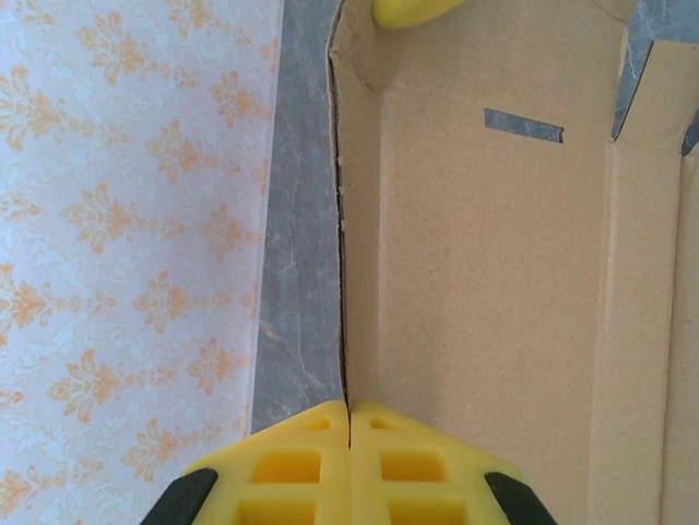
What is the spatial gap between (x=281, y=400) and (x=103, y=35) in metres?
0.37

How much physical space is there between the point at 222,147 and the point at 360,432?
0.43 metres

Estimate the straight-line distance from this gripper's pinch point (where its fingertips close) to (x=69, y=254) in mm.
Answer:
337

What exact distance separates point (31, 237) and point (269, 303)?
218mm

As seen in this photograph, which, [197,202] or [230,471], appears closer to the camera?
[230,471]

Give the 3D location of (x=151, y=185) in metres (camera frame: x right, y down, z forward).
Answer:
(-0.178, -0.072, 0.394)

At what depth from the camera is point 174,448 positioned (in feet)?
1.40

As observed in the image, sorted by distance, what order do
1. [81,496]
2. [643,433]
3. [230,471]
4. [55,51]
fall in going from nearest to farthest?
[230,471], [643,433], [55,51], [81,496]

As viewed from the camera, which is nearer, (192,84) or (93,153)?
(93,153)

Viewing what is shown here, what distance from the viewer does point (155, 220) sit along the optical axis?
398 mm

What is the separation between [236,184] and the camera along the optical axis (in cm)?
46.9

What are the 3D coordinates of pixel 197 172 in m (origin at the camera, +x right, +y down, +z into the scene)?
(-0.148, -0.091, 0.430)

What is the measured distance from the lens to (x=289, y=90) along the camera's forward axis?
458 mm

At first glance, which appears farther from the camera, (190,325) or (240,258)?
(240,258)

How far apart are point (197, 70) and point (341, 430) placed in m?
0.44

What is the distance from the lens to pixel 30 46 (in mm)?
315

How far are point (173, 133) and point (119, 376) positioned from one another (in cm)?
22.9

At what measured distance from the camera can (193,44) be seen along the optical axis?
0.42 m

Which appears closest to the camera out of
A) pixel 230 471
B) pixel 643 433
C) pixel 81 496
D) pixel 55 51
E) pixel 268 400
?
pixel 230 471

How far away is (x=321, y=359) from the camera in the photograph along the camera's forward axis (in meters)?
0.41

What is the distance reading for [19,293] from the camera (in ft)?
1.04

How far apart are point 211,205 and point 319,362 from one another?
0.20 metres

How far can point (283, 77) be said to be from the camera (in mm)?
465

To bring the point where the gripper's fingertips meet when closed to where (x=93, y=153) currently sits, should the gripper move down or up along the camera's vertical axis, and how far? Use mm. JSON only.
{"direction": "up", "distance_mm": 126}

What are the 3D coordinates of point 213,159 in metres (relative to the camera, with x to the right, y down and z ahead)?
(-0.135, -0.108, 0.444)

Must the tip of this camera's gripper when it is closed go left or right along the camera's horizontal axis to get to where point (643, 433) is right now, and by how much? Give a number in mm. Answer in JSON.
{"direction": "right", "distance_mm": 186}

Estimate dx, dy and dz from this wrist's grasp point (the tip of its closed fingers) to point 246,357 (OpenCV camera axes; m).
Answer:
(-0.113, 0.072, 0.396)
